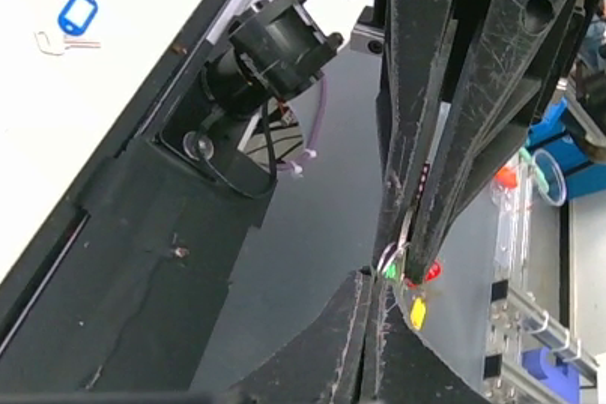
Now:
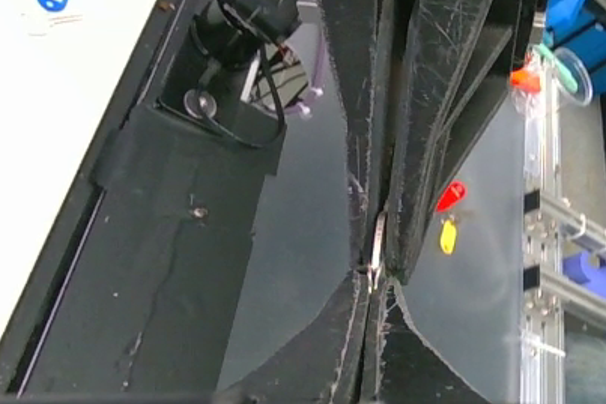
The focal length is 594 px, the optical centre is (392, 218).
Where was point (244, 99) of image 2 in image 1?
[240, 149]
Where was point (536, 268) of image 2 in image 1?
[498, 357]
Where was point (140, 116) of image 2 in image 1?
[137, 148]
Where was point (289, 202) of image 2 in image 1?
[269, 255]
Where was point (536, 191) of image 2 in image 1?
[504, 281]
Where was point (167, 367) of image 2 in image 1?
out of view
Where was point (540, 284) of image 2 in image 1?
[501, 374]
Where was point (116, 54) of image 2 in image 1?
[124, 86]
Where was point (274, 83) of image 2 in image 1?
[271, 138]
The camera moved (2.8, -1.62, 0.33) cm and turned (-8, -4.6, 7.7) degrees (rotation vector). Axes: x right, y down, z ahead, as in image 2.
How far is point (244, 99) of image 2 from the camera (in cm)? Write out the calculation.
In image 1: (240, 149)
Lens distortion: small
With the camera's turn undone = (240, 149) rotated by (8, 4.6, -7.7) degrees = (273, 83)
Shift in x = 273 - 244 = 29 px
Pixels from centre = 273 - 392 = -119 px
Depth = (focal length * move right - pixels from centre * move ahead) / shift = (594 * 2.8 - (-119) * 0.33) / 29 = (1663.2 - (-39.27)) / 29 = 1702.47 / 29 = 58.7 cm
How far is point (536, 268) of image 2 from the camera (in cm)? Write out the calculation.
In image 1: (498, 357)
Lens distortion: small
With the camera's turn undone = (498, 357) rotated by (8, 4.6, -7.7) degrees = (557, 255)
Shift in x = 557 - 536 = 21 px
Pixels from centre = 557 - 392 = 165 px
Depth = (focal length * move right - pixels from centre * move ahead) / shift = (594 * 2.8 - 165 * 0.33) / 21 = (1663.2 - 54.45) / 21 = 1608.75 / 21 = 76.6 cm
